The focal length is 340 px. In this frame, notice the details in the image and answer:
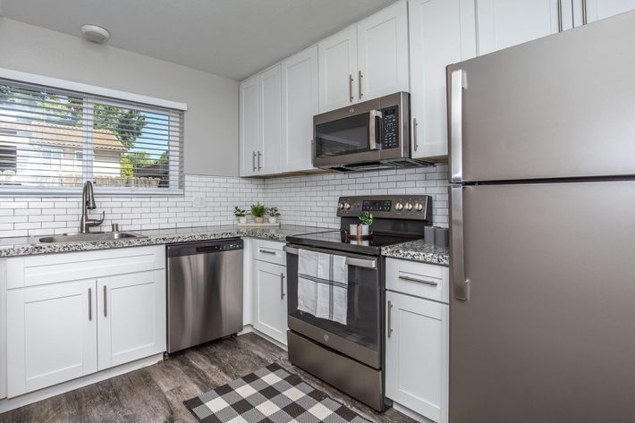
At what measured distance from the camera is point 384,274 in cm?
180

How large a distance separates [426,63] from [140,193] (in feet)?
8.00

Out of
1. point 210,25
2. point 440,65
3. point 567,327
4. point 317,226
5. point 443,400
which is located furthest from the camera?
point 317,226

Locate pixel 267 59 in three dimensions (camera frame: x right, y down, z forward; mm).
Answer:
(-435, -1332, 2945)

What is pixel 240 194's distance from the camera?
3539mm

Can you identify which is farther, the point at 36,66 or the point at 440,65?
the point at 36,66

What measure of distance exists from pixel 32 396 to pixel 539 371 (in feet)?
8.53

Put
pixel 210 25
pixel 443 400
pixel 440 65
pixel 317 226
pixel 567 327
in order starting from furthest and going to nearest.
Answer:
pixel 317 226 > pixel 210 25 > pixel 440 65 > pixel 443 400 > pixel 567 327

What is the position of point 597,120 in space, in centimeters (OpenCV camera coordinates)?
(92, -30, 110)

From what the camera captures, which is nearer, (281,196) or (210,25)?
(210,25)

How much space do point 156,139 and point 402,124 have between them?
2202 millimetres

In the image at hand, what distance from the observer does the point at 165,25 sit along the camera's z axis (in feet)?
7.83

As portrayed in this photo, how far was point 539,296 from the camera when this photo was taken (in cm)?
123

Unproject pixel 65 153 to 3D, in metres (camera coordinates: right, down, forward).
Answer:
(-1.91, -0.44, 2.56)

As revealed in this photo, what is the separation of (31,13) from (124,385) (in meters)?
2.51

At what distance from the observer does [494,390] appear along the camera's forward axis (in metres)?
1.36

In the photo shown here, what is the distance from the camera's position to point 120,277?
2217 mm

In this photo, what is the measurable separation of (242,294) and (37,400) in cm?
139

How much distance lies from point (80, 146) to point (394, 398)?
9.29 feet

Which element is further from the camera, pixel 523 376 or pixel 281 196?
pixel 281 196

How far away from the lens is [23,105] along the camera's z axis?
2395 mm

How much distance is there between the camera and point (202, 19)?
2309mm

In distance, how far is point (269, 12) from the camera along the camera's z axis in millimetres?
2223
